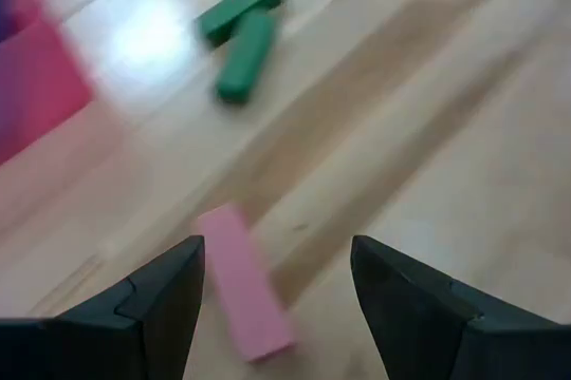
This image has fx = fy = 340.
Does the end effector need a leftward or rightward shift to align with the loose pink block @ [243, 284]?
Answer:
Hmm, left.
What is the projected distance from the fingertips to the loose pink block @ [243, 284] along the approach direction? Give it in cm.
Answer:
4.4 centimetres from the fingertips.
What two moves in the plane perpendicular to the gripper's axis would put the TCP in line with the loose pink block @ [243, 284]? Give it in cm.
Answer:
The gripper should go 1.4 centimetres left and 4.3 centimetres down.
